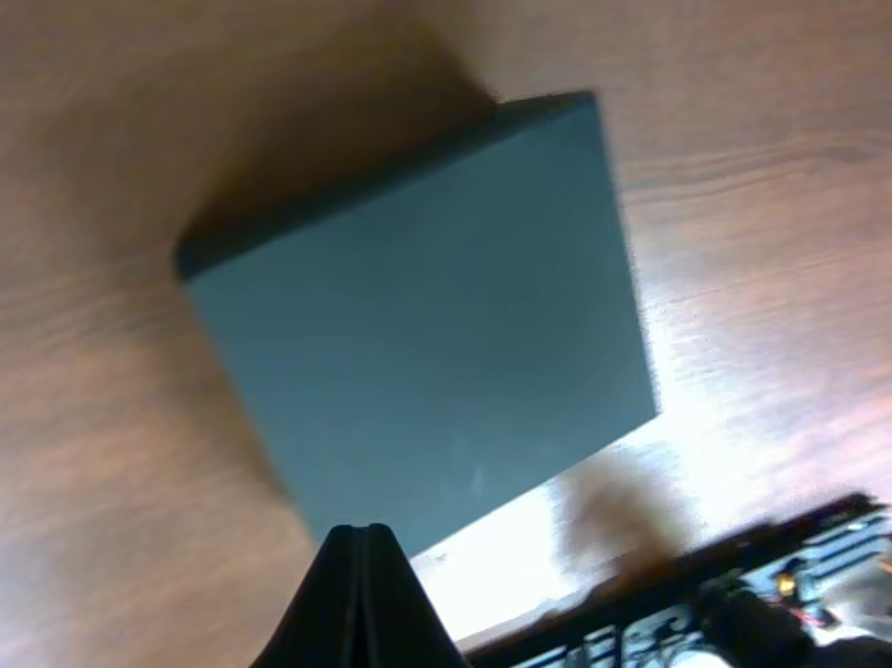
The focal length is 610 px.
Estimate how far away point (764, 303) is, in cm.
45.8
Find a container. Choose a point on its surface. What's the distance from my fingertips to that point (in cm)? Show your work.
Where the fingertips would meet: pixel (361, 556), depth ≈ 9.5 cm
Container: pixel (433, 322), depth ≈ 27.9 cm
Ahead = object depth − fingertip depth = 27.9 − 9.5 = 18.4 cm
Right of the fingertips ≈ 3.1 cm
Down from the fingertips ≈ -4.2 cm
Distance = √(ahead² + right² + down²) = √(18.4² + 3.1² + (-4.2)²) = 19.1 cm
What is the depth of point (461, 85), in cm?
33.7
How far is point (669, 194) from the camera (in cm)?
40.0
